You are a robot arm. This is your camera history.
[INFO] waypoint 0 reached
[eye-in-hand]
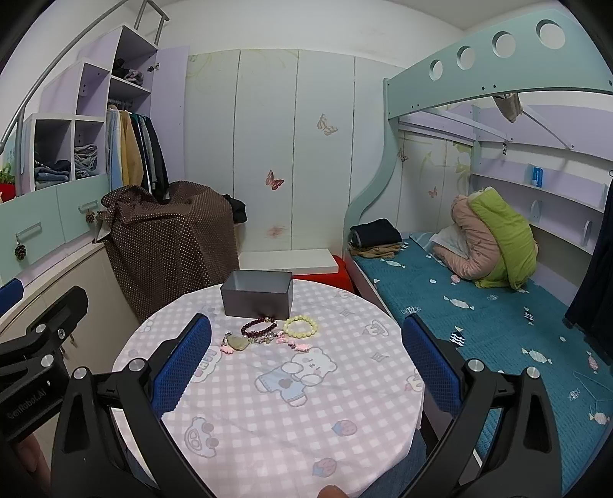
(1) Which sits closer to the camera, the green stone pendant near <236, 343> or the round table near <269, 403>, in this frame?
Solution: The round table.
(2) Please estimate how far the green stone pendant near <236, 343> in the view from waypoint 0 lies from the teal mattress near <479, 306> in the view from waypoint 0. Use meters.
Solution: About 1.106 meters.
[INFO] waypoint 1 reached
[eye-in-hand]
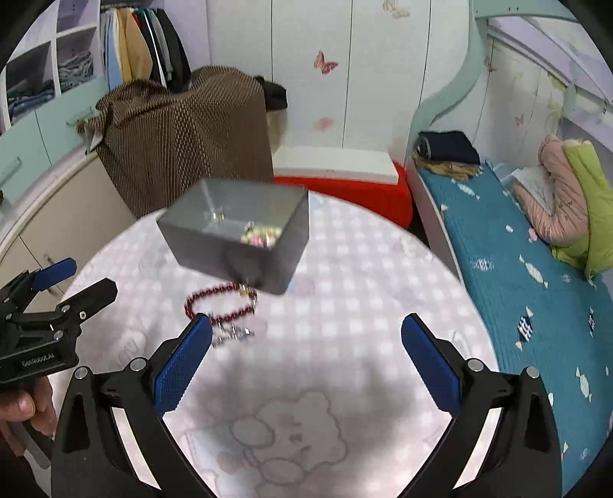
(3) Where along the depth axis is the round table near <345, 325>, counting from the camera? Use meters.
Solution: About 0.205 meters.
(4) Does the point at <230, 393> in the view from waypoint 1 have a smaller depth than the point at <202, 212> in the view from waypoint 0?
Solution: Yes.
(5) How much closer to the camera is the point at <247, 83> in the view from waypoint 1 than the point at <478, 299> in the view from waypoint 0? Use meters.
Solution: 0.228 meters.
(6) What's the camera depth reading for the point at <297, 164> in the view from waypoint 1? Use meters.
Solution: About 1.098 meters.
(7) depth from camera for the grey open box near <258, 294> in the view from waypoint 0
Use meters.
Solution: About 0.458 meters.
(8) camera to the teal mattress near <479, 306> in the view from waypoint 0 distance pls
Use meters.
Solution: About 0.907 meters.
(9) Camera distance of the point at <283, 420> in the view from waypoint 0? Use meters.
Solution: About 0.259 meters.
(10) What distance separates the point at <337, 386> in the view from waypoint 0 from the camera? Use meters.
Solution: About 0.314 meters.
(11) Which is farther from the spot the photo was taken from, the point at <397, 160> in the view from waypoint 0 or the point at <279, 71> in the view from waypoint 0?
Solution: The point at <397, 160> in the view from waypoint 0.
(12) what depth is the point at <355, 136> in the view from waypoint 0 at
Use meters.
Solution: About 1.448 meters.
